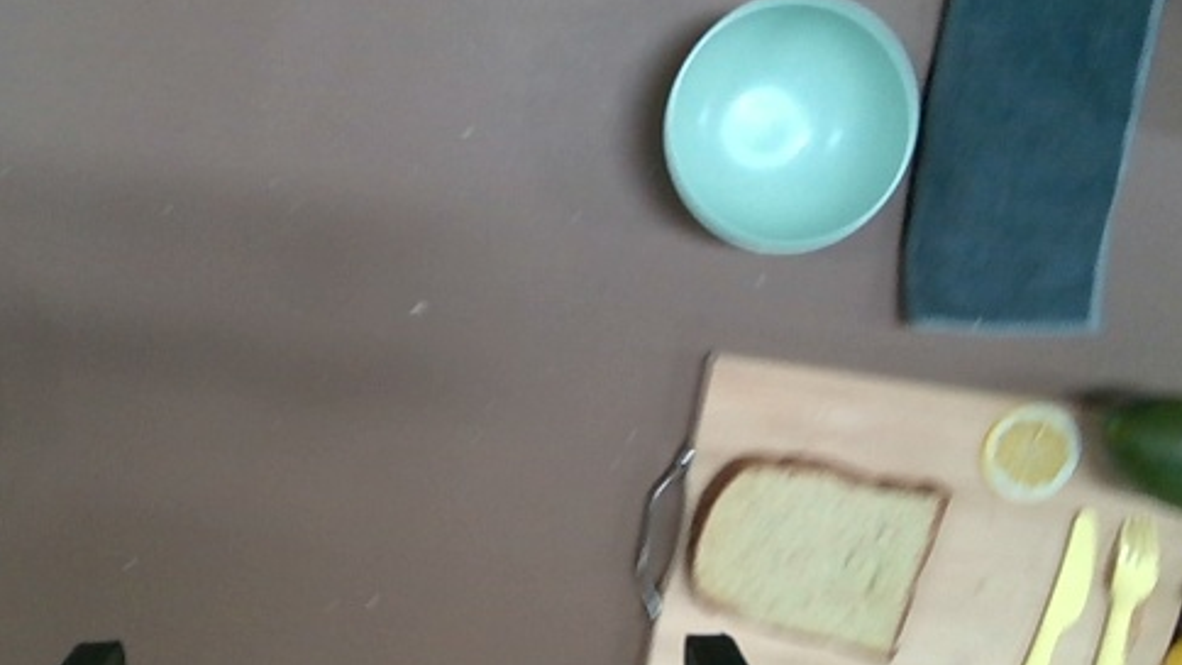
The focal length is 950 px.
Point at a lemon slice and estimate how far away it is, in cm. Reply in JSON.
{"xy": [1034, 443], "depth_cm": 57.2}
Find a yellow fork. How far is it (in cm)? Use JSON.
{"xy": [1136, 565], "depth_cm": 58.3}
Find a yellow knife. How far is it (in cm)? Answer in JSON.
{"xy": [1078, 570], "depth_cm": 58.9}
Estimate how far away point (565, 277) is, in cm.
57.0
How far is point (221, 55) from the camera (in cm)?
54.7
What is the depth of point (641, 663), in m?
0.615
